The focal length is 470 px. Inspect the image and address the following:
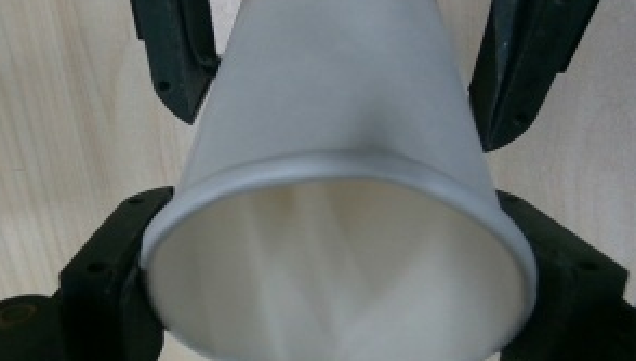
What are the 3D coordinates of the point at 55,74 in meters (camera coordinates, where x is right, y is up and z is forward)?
(-0.117, 0.047, 0.200)

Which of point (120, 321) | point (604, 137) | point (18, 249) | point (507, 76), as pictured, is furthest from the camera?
point (18, 249)

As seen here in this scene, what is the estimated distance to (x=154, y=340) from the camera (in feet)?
0.254

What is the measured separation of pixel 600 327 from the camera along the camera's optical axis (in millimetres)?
67

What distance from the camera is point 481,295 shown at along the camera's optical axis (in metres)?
0.072

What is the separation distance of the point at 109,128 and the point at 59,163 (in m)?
0.032

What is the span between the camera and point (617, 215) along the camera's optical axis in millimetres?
184

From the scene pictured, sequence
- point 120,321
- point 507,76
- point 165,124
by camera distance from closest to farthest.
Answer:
point 120,321, point 507,76, point 165,124

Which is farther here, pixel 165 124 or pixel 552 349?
pixel 165 124

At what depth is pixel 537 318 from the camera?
0.241ft

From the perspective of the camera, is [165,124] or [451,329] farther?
[165,124]

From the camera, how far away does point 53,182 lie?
0.693ft

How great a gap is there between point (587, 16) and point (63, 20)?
196 mm

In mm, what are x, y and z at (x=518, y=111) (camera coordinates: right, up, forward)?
(38, 13, 94)

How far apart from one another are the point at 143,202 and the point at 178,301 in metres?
0.019

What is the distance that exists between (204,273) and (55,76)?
173 mm

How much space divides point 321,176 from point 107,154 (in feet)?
0.593

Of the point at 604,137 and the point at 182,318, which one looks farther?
the point at 604,137

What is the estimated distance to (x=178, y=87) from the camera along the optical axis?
109 mm

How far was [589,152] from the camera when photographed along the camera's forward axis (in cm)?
18.0

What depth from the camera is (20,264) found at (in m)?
0.223

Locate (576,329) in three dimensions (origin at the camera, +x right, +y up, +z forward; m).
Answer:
(0.036, -0.021, 0.068)

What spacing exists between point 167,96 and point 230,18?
3.48 inches
